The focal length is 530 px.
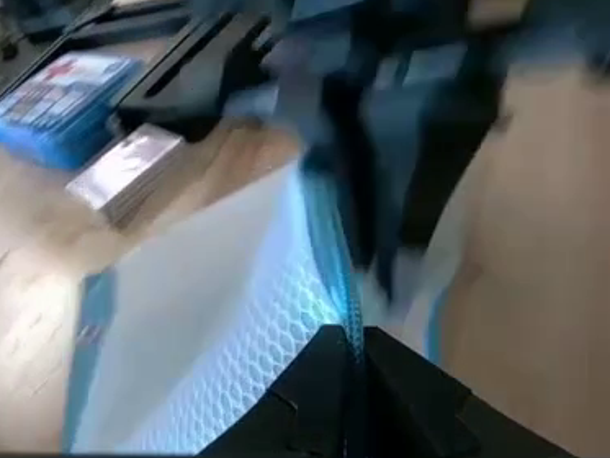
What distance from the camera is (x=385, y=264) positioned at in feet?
0.64

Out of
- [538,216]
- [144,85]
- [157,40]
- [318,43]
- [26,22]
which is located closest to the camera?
[318,43]

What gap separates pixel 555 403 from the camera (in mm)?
229

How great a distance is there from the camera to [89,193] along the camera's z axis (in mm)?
437

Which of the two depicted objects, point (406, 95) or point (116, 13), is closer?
point (406, 95)

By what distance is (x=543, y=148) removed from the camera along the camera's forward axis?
340 millimetres

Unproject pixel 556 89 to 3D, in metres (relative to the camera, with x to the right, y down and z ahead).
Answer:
(0.177, -0.098, 0.377)

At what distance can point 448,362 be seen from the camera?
258 millimetres

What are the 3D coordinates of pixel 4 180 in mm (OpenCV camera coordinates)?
(-313, -50, 548)

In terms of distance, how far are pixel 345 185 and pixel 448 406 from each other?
12.7 cm

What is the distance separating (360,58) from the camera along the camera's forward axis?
17.8 centimetres

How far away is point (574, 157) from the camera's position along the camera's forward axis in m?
0.33

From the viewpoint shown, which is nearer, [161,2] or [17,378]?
[17,378]

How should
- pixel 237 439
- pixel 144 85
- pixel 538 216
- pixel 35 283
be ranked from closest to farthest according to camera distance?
pixel 237 439
pixel 538 216
pixel 35 283
pixel 144 85

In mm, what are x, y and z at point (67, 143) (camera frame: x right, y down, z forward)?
(-223, -80, 499)

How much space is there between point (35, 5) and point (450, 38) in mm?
4135

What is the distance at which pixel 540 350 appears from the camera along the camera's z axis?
0.25 metres

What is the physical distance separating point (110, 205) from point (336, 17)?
30.0cm

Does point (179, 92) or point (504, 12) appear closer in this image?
point (504, 12)

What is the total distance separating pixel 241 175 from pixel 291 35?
23.6 centimetres

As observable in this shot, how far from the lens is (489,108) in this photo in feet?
0.56

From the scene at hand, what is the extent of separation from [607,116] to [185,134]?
0.33 meters

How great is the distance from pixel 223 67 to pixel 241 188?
0.13 meters
